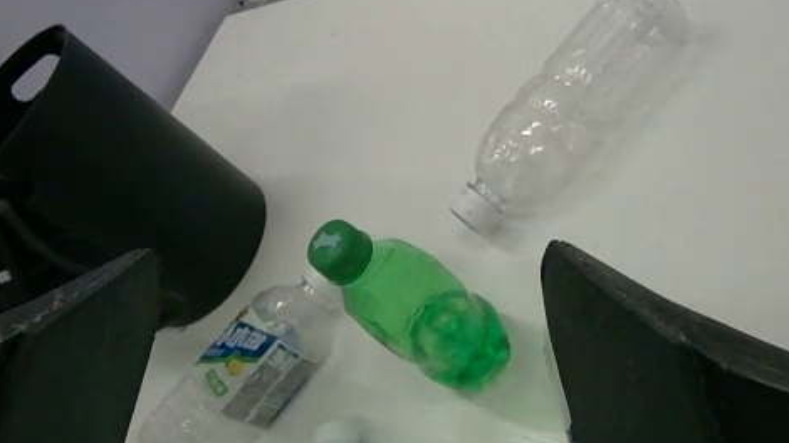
- Turn the photo upside down with a half-turn. Is the green bottle seen at (x=402, y=294) then to the right or left of the colourless plain bottle seen at (x=623, y=49)?
- right
- Suppose the colourless plain bottle seen at (x=623, y=49) leans over sideways onto the green bottle seen at (x=402, y=294). Which side of the colourless plain bottle seen at (x=623, y=49) should be propped, right or left, camera's view?
- left
